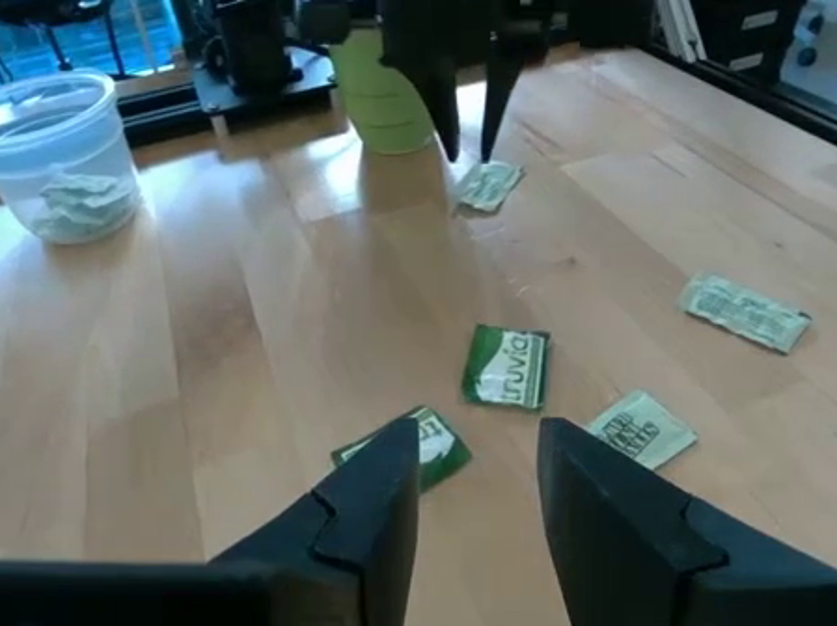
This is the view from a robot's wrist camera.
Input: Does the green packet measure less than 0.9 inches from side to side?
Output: no
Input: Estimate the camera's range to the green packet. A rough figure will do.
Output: 12 inches
